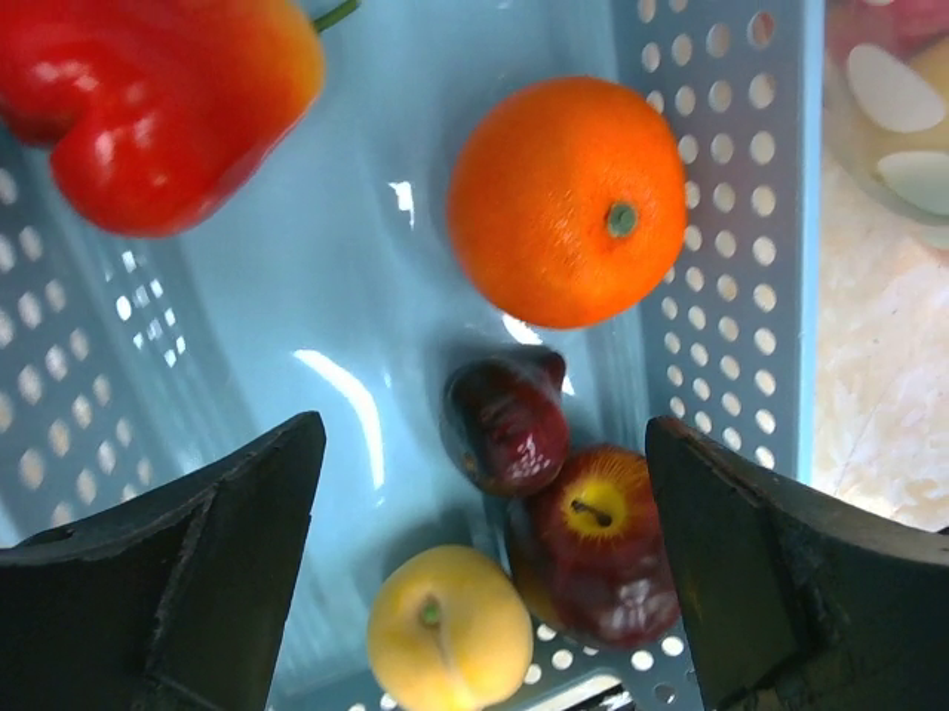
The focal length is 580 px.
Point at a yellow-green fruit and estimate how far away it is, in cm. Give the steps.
Position in the image: (450, 621)
Opposite edges: (368, 628), (531, 628)
Size in pixels = 531 - 368 = 163 px
Real size ≈ 6.2 cm
Depth = focal length × real size / size in pixels = 580 × 6.2 / 163 = 22.1 cm
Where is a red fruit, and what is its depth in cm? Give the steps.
Position in the image: (506, 425)
Opposite edges: (503, 358), (509, 495)
Size in pixels = √((509 - 503)² + (495 - 358)²) = 137 px
Real size ≈ 4.8 cm
Depth = focal length × real size / size in pixels = 580 × 4.8 / 137 = 20.3 cm
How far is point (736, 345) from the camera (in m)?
0.195
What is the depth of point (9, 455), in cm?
12.2
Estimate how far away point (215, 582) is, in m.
0.092
